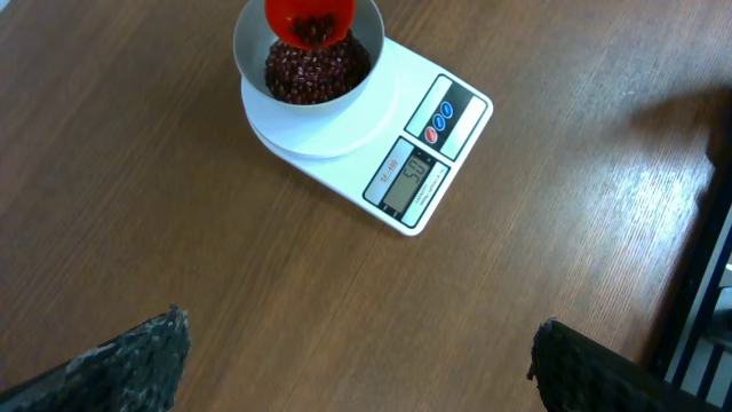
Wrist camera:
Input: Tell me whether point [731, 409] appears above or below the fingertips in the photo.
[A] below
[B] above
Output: A
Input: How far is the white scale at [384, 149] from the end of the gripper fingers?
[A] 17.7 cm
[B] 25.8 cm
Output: B
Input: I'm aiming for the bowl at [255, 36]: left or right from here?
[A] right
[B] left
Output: B
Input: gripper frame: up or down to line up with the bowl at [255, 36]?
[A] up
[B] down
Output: A
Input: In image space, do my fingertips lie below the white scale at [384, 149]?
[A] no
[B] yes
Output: B
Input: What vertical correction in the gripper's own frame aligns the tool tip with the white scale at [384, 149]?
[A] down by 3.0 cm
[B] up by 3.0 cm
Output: A
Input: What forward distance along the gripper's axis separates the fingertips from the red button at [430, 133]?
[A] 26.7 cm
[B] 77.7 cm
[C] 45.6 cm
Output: A
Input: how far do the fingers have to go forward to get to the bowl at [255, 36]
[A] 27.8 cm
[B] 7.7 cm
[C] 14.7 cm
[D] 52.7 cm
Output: A
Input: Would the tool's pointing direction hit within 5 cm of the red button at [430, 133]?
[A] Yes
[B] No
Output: B
